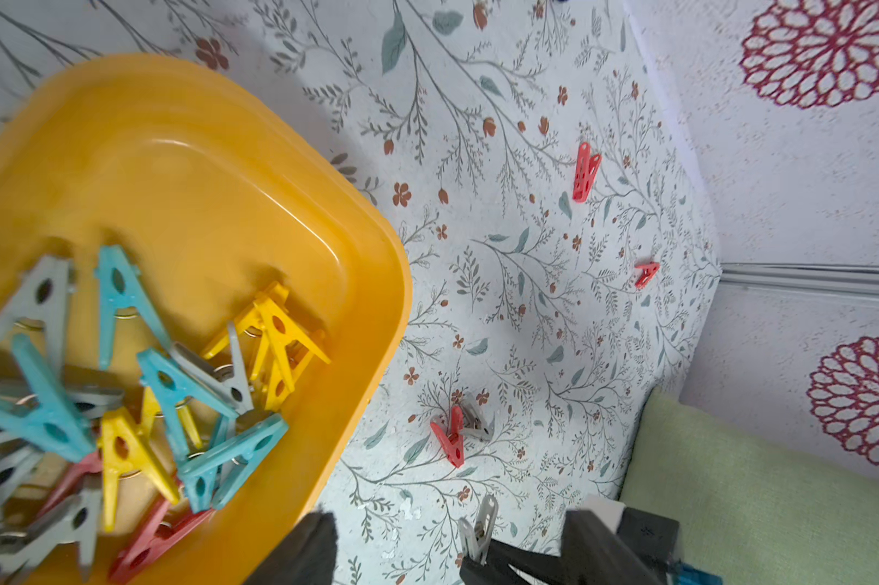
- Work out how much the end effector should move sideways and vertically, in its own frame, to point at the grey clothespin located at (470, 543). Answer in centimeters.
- right: 0.9 centimeters, down: 15.7 centimeters
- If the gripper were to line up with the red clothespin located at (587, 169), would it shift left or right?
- right
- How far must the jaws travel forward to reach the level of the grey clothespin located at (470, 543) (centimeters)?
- 10.2 centimeters
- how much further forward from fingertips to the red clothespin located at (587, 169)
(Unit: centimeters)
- 37.1 centimeters
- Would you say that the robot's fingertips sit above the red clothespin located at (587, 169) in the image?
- no
